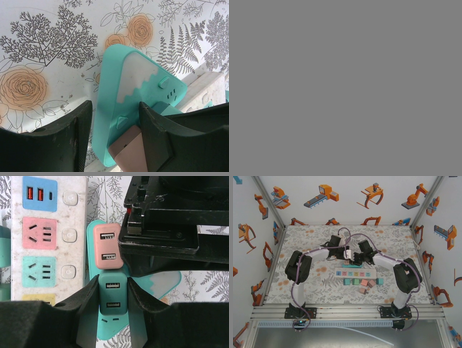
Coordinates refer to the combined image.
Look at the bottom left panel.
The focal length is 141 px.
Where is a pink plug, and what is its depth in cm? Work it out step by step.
Position in the image: (106, 246)
Opposite edges: (106, 224), (109, 269)
Span in pixels = √((109 − 106)² + (269 − 224)²) = 45 px
Real span ≈ 3.9 cm
Depth = focal length × real span / span in pixels = 141 × 3.9 / 45 = 12.2 cm
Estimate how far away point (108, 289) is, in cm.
12.3
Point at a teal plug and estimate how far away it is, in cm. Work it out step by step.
Position in the image: (112, 296)
Opposite edges: (112, 270), (112, 315)
Span in pixels = 315 − 270 = 45 px
Real span ≈ 3.9 cm
Depth = focal length × real span / span in pixels = 141 × 3.9 / 45 = 12.2 cm
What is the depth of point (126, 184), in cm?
20.5
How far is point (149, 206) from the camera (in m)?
0.083
